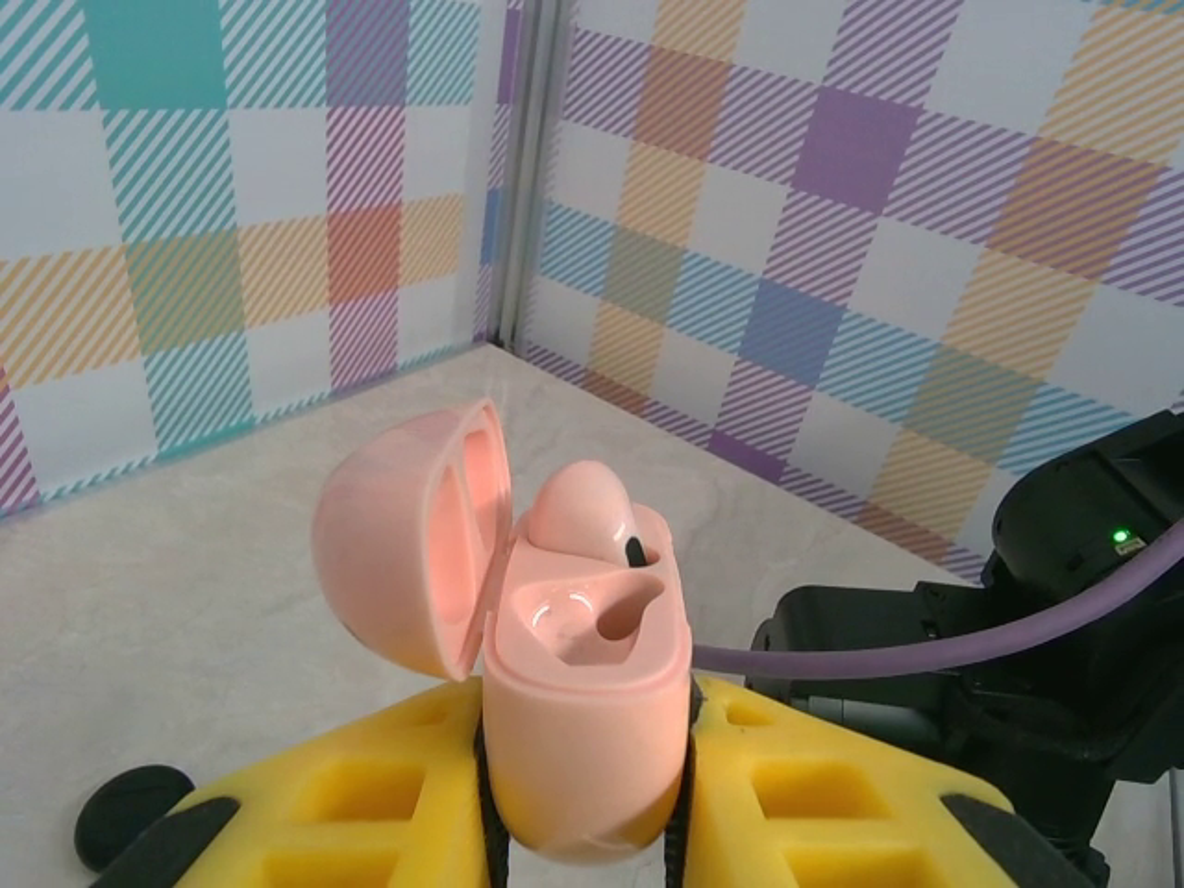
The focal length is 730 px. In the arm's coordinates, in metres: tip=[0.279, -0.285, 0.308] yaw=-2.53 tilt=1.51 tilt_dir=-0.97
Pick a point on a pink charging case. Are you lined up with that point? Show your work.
Pink charging case: pixel (430, 572)
Going straight down, the gripper lands at: (587, 721)
Offset right in the image ≈ -0.021 m
Offset up in the image ≈ -0.005 m (measured in the arm's xy plane; from this camera angle, the point appears above the landing spot)
Image right, in the arm's axes = (cos(yaw), sin(yaw)) = (cos(-2.53), sin(-2.53)) = (-0.819, -0.574)
Image up, in the arm's axes = (-sin(yaw), cos(yaw)) = (0.574, -0.819)
Move = offset right × image right + offset up × image up = -0.021 × (-0.819, -0.574) + (-0.005) × (0.574, -0.819) = (0.014, 0.016) m
New position = tip + move = (0.279, -0.285) + (0.014, 0.016) = (0.293, -0.269) m
Length of the move = √(0.014² + 0.016²) = 0.021 m
Lined up (within 0.02 m)? 0.021 ≥ 0.02, so no
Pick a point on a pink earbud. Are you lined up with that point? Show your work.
Pink earbud: pixel (581, 513)
Going straight down, the gripper lands at: (587, 721)
Offset right in the image ≈ -0.005 m
Offset up in the image ≈ 0.010 m
Image right, in the arm's axes = (cos(yaw), sin(yaw)) = (cos(-2.53), sin(-2.53)) = (-0.819, -0.574)
Image up, in the arm's axes = (-sin(yaw), cos(yaw)) = (0.574, -0.819)
Move = offset right × image right + offset up × image up = -0.005 × (-0.819, -0.574) + 0.010 × (0.574, -0.819) = (0.010, -0.005) m
New position = tip + move = (0.279, -0.285) + (0.010, -0.005) = (0.289, -0.290) m
Length of the move = √(0.010² + (-0.005)²) = 0.011 m
Lined up (within 0.02 m)? 0.011 < 0.02, so yes
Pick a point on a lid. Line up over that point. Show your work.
Lid: pixel (417, 509)
Going straight down, the gripper lands at: (587, 721)
Offset right in the image ≈ -0.023 m
Offset up in the image ≈ -0.002 m
Image right, in the arm's axes = (cos(yaw), sin(yaw)) = (cos(-2.53), sin(-2.53)) = (-0.819, -0.574)
Image up, in the arm's axes = (-sin(yaw), cos(yaw)) = (0.574, -0.819)
Move = offset right × image right + offset up × image up = -0.023 × (-0.819, -0.574) + (-0.002) × (0.574, -0.819) = (0.018, 0.015) m
New position = tip + move = (0.279, -0.285) + (0.018, 0.015) = (0.297, -0.270) m
Length of the move = √(0.018² + 0.015²) = 0.023 m
Lined up before the move (within 0.02 m)? 0.023 ≥ 0.02, so no
